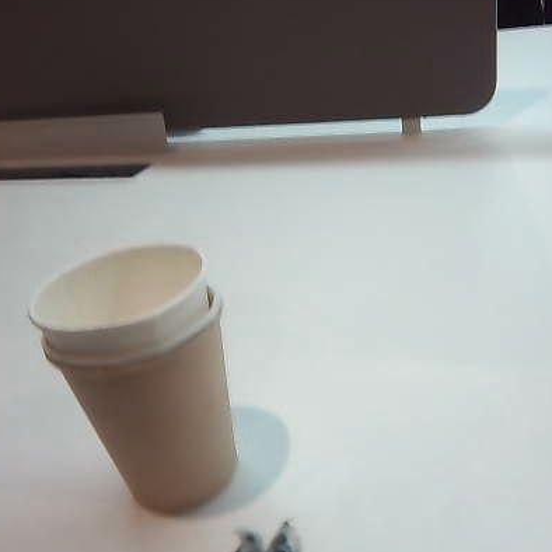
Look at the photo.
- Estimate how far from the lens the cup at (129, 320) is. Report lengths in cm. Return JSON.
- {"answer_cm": 24.2}
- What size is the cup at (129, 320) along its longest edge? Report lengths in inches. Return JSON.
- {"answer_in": 4.9}
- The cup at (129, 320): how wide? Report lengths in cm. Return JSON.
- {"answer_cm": 6.3}
